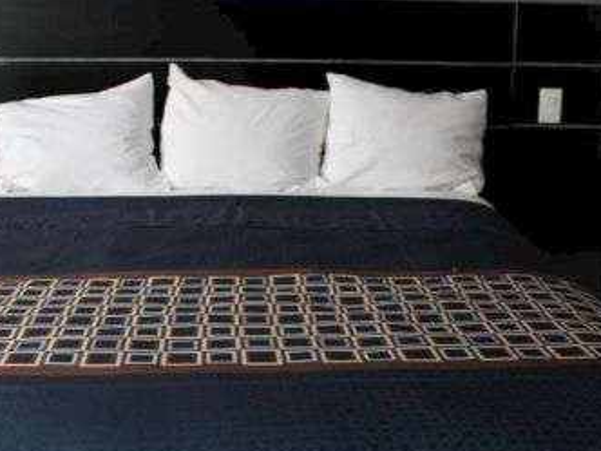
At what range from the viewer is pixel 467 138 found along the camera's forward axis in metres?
2.83

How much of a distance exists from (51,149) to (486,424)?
70.3 inches

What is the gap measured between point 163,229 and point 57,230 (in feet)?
0.88

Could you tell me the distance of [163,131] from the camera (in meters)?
2.82

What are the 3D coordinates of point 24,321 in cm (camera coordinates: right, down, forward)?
(-50, 17, 162)

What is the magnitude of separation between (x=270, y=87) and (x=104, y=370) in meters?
1.71

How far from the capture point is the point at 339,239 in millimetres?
2235

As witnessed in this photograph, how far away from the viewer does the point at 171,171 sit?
9.08 feet

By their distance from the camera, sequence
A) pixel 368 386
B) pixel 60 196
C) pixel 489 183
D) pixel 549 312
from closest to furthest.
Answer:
pixel 368 386
pixel 549 312
pixel 60 196
pixel 489 183

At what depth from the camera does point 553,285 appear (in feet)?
6.24

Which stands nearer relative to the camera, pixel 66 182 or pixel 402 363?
pixel 402 363

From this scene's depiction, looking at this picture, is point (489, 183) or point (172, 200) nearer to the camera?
point (172, 200)

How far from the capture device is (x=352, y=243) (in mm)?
2201

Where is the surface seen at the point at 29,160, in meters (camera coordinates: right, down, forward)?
(-0.80, -0.19, 2.68)

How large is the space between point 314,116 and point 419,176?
374 millimetres

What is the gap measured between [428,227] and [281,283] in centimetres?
64

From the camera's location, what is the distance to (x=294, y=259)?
2.04 meters

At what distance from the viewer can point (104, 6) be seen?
2.89 metres

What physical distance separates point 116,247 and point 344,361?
84 cm

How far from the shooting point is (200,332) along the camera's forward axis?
1584 millimetres

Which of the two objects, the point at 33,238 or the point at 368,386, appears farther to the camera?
the point at 33,238

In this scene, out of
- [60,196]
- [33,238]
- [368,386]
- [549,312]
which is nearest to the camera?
[368,386]

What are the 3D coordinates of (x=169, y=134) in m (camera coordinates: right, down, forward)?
(-0.40, -0.28, 2.79)
